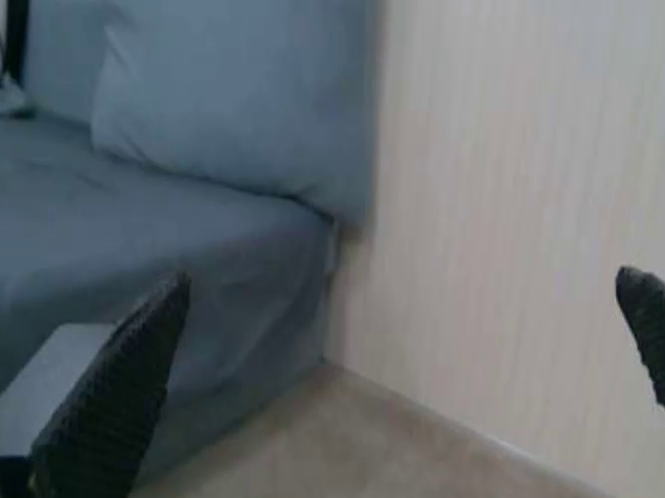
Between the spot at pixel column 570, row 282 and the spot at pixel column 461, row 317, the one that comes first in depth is the spot at pixel column 570, row 282.
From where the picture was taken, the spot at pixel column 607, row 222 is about 78.2 cm away.
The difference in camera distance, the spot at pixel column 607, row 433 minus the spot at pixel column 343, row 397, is -20.7 cm.
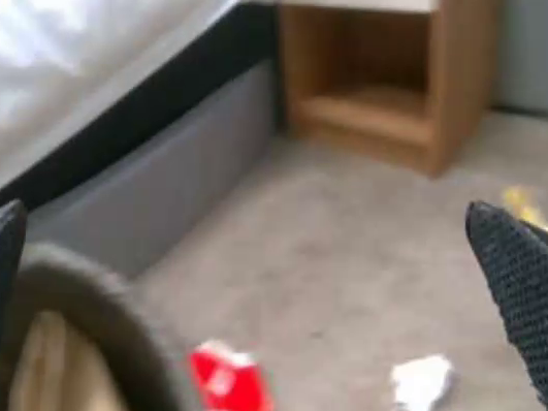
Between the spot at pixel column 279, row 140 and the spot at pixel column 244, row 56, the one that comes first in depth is the spot at pixel column 244, row 56.
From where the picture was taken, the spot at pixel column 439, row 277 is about 93.9 cm away.
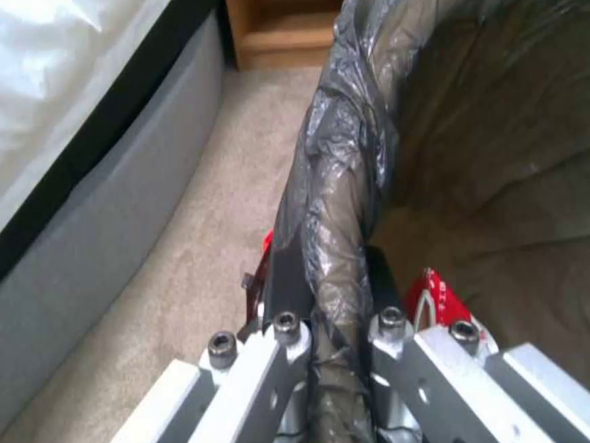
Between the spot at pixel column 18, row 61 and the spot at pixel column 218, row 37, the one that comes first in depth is the spot at pixel column 18, row 61.
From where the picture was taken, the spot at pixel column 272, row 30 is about 120.8 cm away.
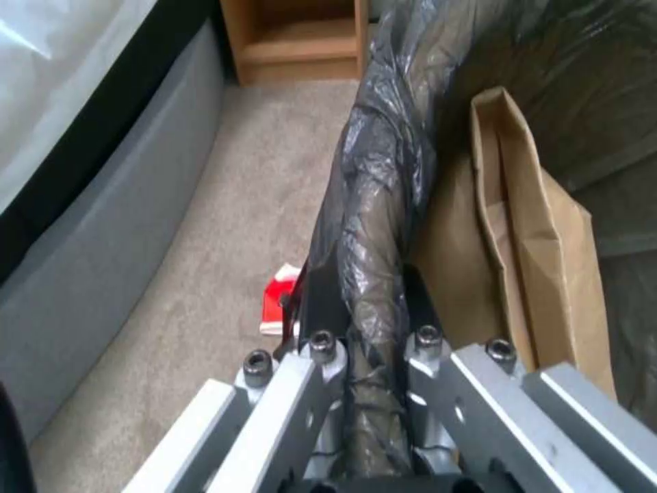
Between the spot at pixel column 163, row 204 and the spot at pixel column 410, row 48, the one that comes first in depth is the spot at pixel column 410, row 48.
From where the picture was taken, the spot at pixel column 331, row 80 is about 103.1 cm away.
